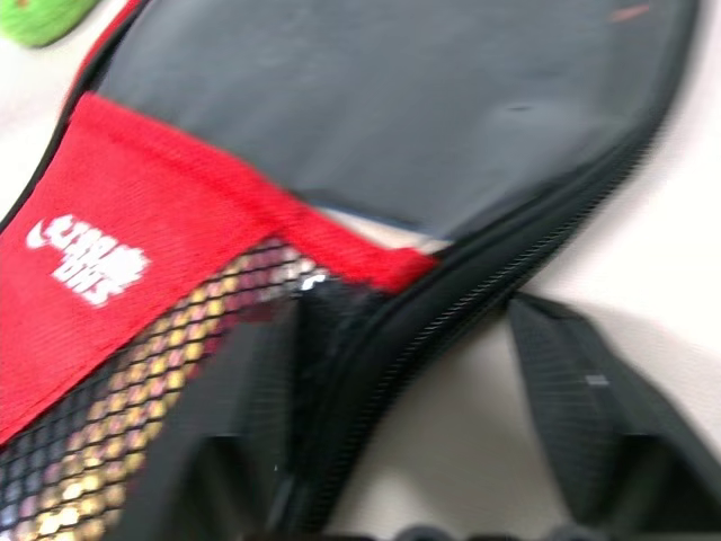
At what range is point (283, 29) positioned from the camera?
0.133m

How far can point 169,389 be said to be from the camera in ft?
0.310

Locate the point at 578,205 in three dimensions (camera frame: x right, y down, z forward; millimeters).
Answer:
(46, -13, 89)

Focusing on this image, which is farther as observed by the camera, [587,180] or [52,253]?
[52,253]

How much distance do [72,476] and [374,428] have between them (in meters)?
0.064

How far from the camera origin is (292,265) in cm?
9.9

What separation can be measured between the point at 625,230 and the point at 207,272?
0.325 ft

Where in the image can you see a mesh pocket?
(135, 418)

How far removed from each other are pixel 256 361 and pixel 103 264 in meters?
0.073

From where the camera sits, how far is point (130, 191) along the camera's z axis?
125 mm

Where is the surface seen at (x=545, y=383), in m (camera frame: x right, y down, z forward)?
(0.034, 0.020, 0.078)

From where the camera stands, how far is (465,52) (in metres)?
0.108

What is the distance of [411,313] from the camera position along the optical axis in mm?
87

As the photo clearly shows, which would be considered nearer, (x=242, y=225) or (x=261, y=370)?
(x=261, y=370)

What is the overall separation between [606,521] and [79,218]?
0.145 meters

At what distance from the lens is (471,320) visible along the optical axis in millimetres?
91

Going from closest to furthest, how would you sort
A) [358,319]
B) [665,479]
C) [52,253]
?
[665,479], [358,319], [52,253]

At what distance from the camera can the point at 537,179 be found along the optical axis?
0.092 metres
